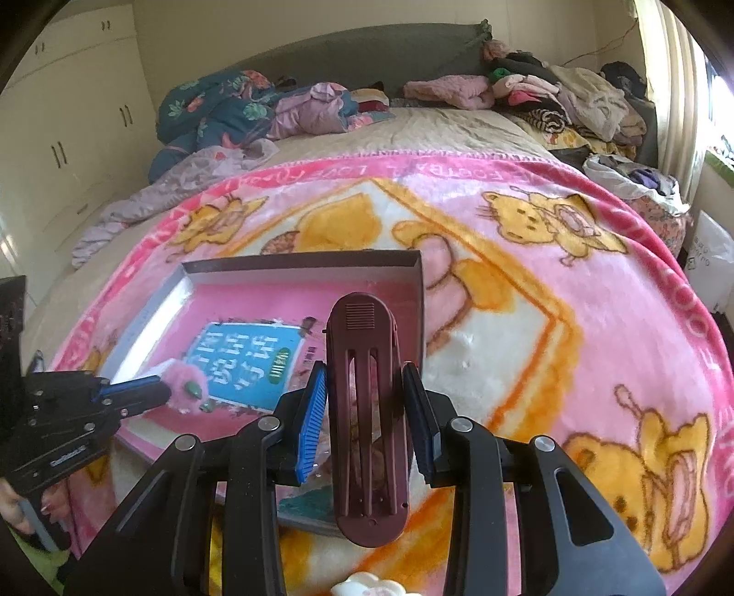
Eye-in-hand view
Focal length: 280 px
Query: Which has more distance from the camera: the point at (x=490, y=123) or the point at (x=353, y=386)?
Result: The point at (x=490, y=123)
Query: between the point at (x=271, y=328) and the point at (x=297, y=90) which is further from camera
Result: The point at (x=297, y=90)
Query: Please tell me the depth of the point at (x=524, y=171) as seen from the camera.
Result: Approx. 45.3 cm
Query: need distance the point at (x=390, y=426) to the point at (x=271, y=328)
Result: Approx. 17.6 cm
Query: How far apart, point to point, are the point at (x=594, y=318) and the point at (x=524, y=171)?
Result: Approx. 38.7 cm
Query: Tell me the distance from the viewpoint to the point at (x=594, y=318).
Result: Approx. 20.1 cm
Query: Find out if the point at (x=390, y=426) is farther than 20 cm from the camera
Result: No
